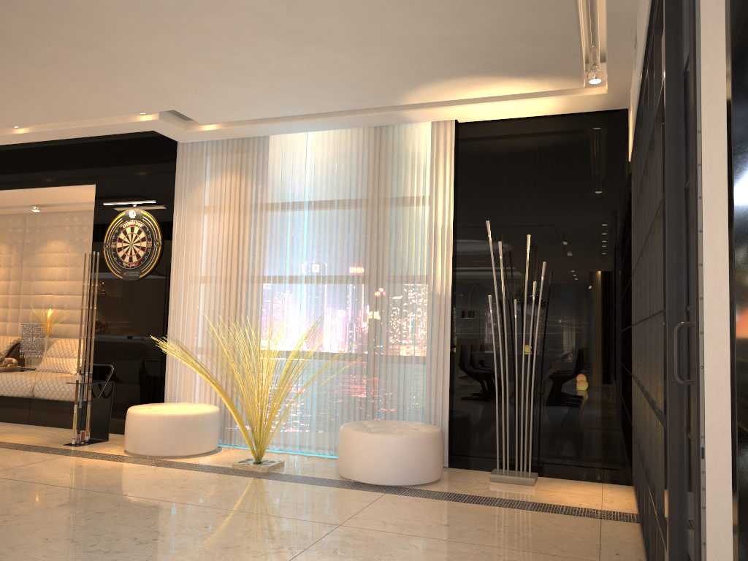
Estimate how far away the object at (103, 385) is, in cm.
552.7
